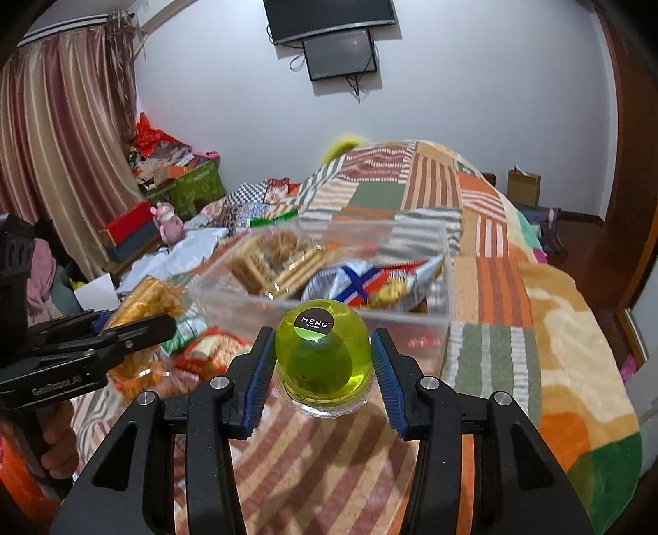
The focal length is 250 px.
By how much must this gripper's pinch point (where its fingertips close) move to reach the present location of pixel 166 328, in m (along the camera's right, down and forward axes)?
(-0.103, 0.000, 0.013)

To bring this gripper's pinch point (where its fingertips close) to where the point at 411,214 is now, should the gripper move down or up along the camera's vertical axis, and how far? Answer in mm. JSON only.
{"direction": "up", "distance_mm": 142}

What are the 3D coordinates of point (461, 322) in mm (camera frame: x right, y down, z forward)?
(148, 52, 237)

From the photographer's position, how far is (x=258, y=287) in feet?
0.937

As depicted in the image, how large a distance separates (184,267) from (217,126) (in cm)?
138.4

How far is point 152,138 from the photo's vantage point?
1513 mm

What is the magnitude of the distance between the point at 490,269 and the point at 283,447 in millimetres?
319

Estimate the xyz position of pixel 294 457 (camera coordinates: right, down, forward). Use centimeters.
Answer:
(-2.0, 13.7, 15.2)

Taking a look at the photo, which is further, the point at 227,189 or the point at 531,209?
the point at 227,189

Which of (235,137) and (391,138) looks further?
(235,137)

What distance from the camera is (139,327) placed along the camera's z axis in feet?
0.418

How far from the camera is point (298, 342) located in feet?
0.323

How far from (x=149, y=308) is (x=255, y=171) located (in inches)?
70.65

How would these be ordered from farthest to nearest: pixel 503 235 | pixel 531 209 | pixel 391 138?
pixel 391 138
pixel 531 209
pixel 503 235

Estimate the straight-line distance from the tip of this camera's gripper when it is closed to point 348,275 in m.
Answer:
0.116

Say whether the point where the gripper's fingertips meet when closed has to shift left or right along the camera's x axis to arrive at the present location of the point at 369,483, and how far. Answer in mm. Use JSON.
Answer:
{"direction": "right", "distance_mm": 31}

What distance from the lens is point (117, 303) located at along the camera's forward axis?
2.078 ft

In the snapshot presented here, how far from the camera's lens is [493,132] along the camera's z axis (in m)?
1.124

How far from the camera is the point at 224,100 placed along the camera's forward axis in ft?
4.557

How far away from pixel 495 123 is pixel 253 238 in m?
1.647

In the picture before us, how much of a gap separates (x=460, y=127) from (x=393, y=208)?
1256mm

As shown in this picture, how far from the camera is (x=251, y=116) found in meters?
1.447

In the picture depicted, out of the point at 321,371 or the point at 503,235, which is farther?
the point at 503,235

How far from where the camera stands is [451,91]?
1.058 metres

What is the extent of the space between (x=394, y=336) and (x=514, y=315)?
0.528 feet

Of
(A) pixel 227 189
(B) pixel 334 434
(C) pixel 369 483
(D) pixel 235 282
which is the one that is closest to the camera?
(C) pixel 369 483

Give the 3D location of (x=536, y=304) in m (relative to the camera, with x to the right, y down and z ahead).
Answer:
(0.259, 0.037, 0.222)
